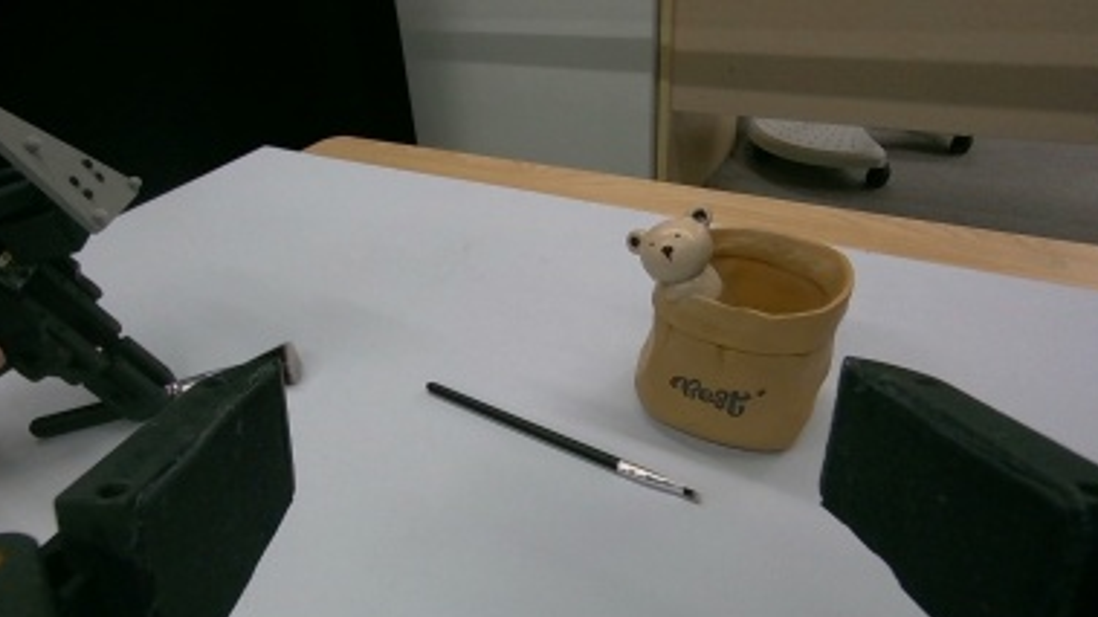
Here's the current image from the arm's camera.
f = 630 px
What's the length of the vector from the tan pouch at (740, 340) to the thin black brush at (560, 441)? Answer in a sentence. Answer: That's roughly 0.096 m.
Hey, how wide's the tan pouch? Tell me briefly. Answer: Just about 0.074 m.
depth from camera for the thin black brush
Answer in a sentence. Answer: I'd estimate 0.297 m.
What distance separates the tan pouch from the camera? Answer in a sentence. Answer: That's 0.244 m.
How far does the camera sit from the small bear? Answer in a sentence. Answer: The camera is 0.240 m from the small bear.
